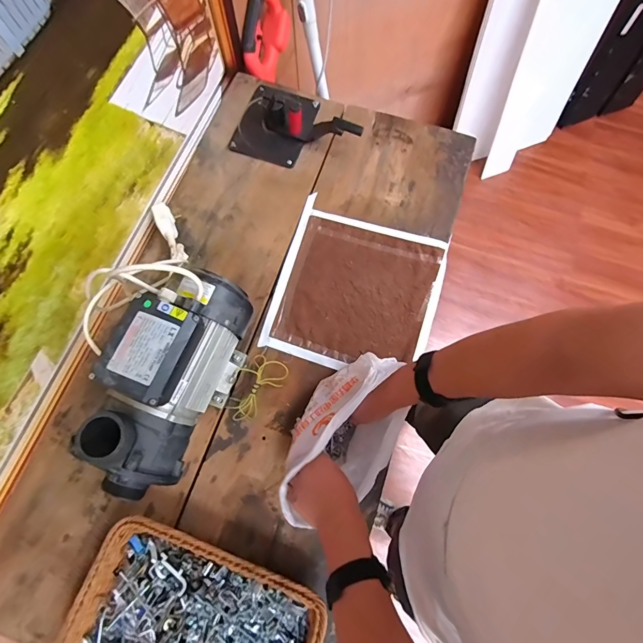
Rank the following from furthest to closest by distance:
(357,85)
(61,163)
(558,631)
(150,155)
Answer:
(357,85) > (150,155) > (61,163) > (558,631)

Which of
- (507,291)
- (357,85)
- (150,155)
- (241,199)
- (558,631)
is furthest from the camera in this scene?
(507,291)

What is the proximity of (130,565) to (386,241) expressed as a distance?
0.717 meters

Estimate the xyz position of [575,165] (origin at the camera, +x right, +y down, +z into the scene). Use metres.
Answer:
(1.165, -0.716, 1.668)

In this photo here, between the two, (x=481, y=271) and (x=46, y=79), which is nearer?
(x=46, y=79)

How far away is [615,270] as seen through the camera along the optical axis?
5.071 feet

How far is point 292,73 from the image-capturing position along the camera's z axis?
117.2 centimetres

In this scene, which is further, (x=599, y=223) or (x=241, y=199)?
(x=599, y=223)

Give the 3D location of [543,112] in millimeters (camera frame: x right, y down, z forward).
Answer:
(1085, -1019, 1774)

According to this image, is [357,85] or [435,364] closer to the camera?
[435,364]

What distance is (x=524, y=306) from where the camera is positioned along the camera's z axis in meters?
1.519

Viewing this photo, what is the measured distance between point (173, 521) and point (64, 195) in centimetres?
54.9

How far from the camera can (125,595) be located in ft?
1.766

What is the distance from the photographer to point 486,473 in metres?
0.362

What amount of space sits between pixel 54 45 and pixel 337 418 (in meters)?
0.618

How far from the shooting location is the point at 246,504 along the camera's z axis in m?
0.618

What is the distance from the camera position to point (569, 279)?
1.548 metres

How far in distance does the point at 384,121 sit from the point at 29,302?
78.6 centimetres

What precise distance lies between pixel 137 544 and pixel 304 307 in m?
0.473

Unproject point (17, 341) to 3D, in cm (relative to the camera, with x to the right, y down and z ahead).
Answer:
(-46.1, 3.0, 55.2)

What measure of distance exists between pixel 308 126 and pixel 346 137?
89 mm

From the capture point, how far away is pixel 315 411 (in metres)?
0.574

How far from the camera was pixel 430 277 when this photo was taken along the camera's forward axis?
740 millimetres
